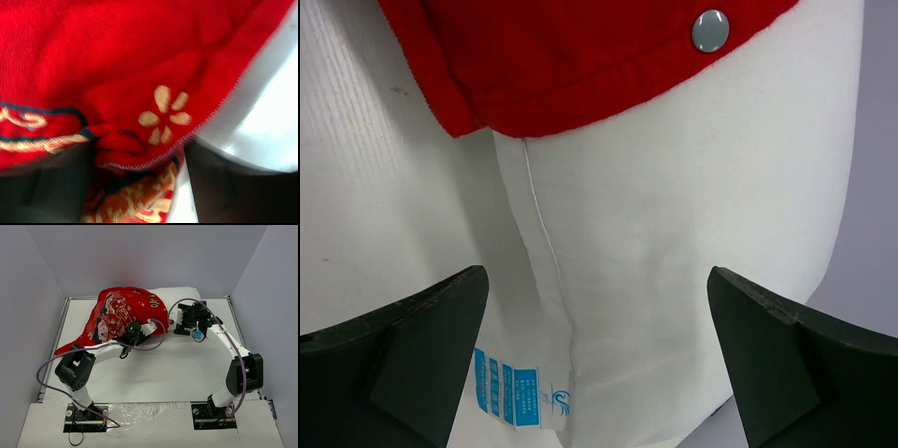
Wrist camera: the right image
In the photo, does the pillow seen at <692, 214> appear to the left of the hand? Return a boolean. false
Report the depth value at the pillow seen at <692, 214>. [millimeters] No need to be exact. Depth: 170 mm.
